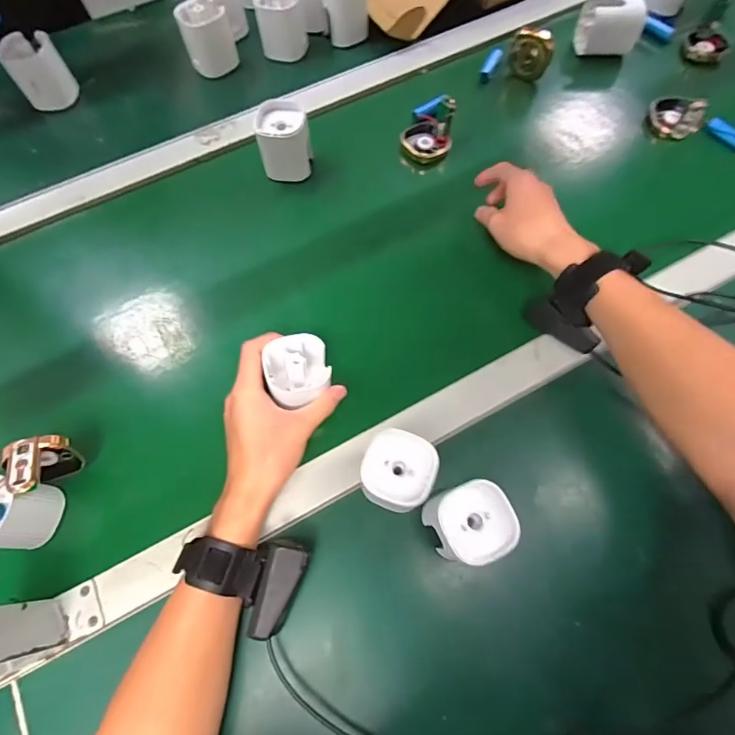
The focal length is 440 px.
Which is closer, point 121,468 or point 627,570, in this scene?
point 627,570

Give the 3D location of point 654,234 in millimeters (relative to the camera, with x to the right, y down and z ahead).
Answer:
(384, -176, 595)

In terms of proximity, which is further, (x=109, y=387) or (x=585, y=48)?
(x=585, y=48)

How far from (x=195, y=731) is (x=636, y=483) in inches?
15.67

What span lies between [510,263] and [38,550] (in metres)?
0.523

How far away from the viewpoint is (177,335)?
1.499 feet

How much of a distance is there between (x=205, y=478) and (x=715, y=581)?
0.459m

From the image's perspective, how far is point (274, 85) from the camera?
25.69 inches

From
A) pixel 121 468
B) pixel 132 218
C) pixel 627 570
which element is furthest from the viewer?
pixel 132 218

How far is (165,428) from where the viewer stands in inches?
17.23

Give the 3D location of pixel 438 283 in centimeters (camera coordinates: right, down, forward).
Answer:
(8.1, -9.7, 51.0)

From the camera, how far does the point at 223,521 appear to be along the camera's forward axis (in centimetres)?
32.6

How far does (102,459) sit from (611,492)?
1.568 feet

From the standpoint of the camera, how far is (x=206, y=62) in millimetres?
597

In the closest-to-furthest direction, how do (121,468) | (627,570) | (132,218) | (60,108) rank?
(627,570) < (121,468) < (132,218) < (60,108)

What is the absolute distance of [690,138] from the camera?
559mm

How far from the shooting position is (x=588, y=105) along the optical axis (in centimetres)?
59.5

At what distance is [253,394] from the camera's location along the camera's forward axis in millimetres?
352

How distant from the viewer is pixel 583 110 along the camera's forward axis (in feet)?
1.956

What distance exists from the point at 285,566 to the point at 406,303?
0.317m

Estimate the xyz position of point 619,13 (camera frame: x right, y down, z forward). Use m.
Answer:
(0.320, -0.449, 0.578)

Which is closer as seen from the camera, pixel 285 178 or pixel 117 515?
pixel 117 515

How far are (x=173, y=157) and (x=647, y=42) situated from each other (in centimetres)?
68.2
